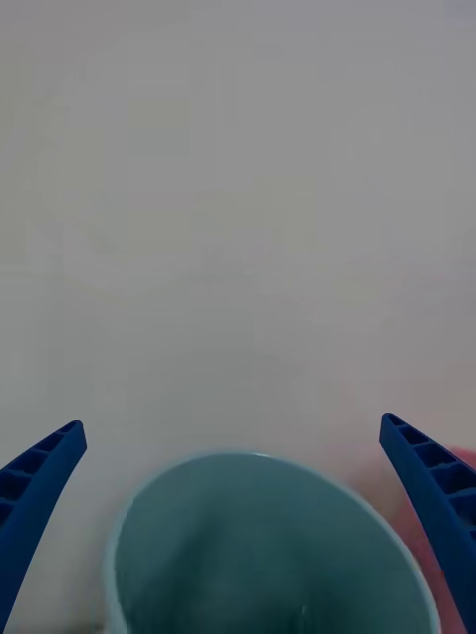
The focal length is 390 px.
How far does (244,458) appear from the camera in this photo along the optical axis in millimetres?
268

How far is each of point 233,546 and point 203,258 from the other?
0.21m

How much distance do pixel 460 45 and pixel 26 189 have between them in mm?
285

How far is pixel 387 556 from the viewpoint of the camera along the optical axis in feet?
0.74

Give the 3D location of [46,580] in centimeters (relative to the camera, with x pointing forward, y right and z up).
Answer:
(31.2, -15.4, -21.1)

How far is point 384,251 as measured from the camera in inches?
11.10

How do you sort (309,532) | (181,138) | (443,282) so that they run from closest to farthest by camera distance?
(181,138)
(309,532)
(443,282)

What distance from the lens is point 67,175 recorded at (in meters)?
0.22

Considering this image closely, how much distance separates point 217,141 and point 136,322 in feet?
0.41

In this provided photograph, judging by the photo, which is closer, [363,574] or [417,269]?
[363,574]

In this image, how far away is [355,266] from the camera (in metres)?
0.28

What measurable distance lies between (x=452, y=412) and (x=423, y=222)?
17.8 centimetres

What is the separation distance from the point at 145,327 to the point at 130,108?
0.13 metres

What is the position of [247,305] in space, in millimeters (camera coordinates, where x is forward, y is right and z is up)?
(271, 8, 9)

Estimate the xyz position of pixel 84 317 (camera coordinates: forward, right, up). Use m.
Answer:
(0.248, -0.097, 0.001)

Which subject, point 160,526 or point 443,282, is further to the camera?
point 443,282

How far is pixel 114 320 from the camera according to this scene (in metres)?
0.25

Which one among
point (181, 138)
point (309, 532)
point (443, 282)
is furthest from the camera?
point (443, 282)

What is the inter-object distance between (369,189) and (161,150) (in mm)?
140

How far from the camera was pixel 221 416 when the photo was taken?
11.60 inches

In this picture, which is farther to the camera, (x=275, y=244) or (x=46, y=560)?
(x=46, y=560)

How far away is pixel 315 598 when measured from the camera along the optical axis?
25.9 cm

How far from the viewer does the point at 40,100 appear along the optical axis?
209 mm
